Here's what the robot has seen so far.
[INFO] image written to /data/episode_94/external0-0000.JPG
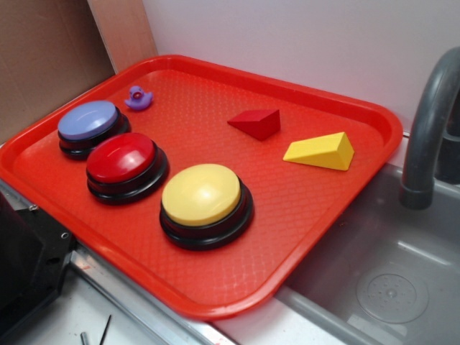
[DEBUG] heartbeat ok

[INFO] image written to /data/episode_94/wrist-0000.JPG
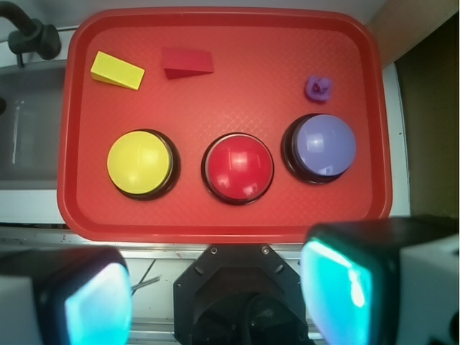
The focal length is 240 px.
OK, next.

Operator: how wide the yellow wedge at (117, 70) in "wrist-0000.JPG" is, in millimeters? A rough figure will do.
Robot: Approximately 32 millimetres.
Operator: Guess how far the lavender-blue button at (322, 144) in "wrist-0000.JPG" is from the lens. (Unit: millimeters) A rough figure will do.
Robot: Approximately 264 millimetres.
